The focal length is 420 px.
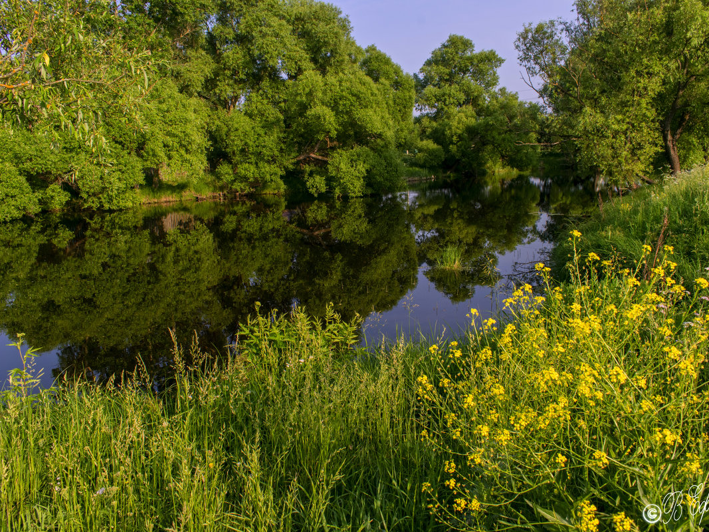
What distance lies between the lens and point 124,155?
2298 centimetres

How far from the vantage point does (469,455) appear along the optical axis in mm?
2412

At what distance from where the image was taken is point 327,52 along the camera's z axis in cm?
3405

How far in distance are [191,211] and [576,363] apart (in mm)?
24174

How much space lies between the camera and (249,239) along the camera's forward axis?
16248mm

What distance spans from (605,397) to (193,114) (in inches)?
1043

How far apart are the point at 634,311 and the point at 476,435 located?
1310mm

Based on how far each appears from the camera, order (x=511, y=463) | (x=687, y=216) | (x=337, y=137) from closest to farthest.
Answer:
(x=511, y=463), (x=687, y=216), (x=337, y=137)

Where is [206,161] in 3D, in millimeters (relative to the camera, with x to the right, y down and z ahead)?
(-8890, -6250, 25669)

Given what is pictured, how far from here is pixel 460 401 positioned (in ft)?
11.6

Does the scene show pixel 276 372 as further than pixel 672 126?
No

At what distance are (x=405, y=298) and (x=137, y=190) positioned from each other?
71.3ft

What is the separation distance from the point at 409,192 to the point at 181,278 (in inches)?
960

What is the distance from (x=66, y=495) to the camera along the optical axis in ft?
7.62

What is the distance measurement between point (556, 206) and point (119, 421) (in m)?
22.9

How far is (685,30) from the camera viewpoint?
13808 millimetres

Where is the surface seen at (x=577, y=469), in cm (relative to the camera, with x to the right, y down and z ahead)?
(134, 122, 253)

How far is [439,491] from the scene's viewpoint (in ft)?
9.72

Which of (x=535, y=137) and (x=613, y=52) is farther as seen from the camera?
(x=535, y=137)

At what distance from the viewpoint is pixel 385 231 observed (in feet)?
56.8

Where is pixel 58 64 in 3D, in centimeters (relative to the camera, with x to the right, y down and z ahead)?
(-366, -249, 532)

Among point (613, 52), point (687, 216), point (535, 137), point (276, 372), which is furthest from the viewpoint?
point (535, 137)

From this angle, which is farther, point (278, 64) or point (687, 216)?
point (278, 64)
